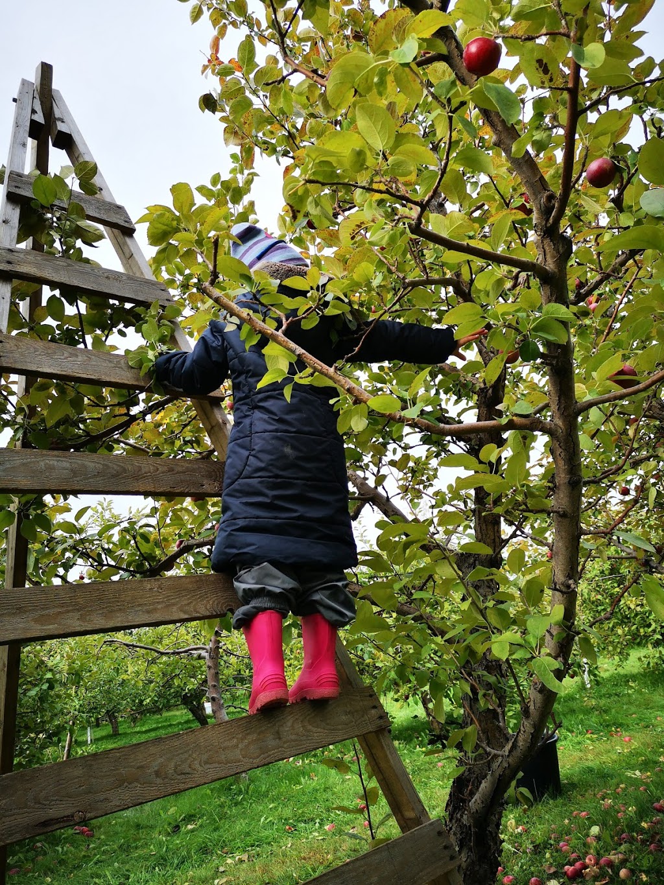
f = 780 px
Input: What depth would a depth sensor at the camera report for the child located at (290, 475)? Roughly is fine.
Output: 5 ft
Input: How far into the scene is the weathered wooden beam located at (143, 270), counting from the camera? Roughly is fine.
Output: 6 ft
